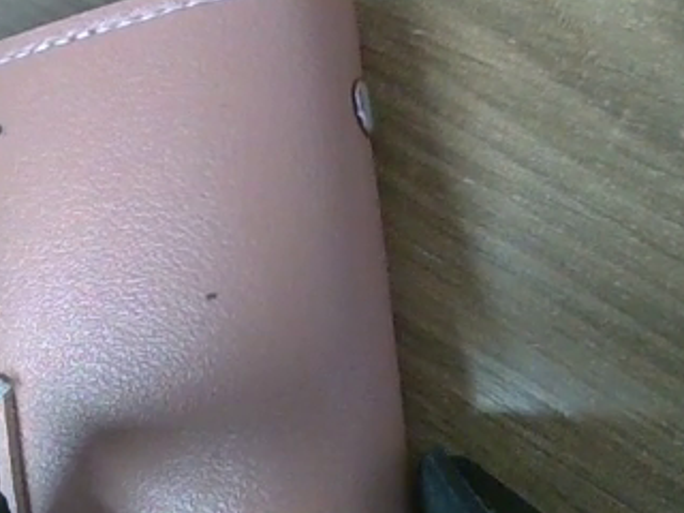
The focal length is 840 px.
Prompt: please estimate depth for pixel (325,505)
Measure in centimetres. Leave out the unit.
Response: 8.9

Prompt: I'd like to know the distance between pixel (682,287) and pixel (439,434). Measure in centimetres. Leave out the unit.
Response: 3.2

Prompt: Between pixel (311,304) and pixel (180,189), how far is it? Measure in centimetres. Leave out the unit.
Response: 1.9

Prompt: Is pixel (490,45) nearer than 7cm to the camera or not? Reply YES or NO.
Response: NO.

